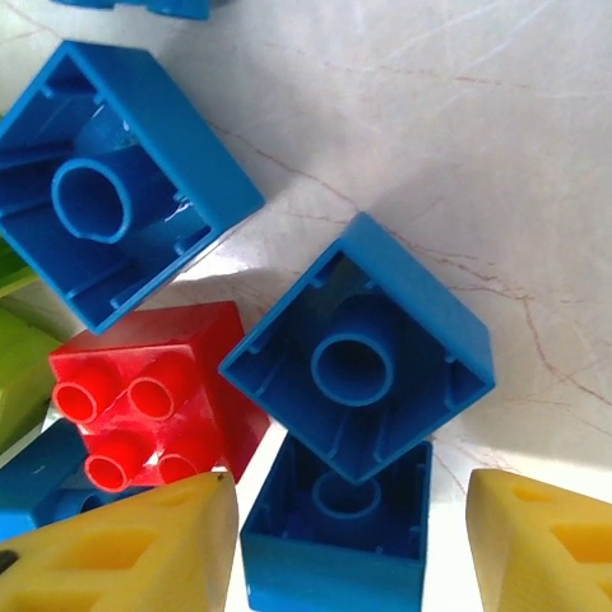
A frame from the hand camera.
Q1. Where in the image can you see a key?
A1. No key in view, so I can't say.

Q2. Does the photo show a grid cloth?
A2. no

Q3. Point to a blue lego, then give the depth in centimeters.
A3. (330, 561), 8 cm

